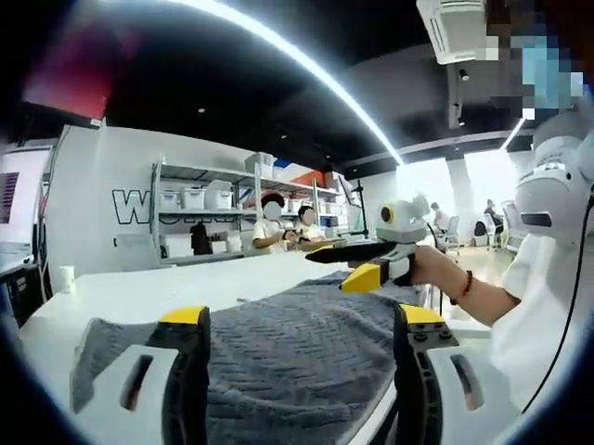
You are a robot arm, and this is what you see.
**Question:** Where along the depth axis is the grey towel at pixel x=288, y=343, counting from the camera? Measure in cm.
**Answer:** about 22.7 centimeters

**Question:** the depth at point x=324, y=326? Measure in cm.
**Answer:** about 26.8 centimeters

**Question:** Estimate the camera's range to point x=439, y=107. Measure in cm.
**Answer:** about 252.1 centimeters

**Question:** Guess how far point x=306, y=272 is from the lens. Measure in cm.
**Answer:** about 72.7 centimeters

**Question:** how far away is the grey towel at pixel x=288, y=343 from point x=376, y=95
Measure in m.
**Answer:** about 3.371 meters

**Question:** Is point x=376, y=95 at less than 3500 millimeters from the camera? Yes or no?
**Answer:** yes

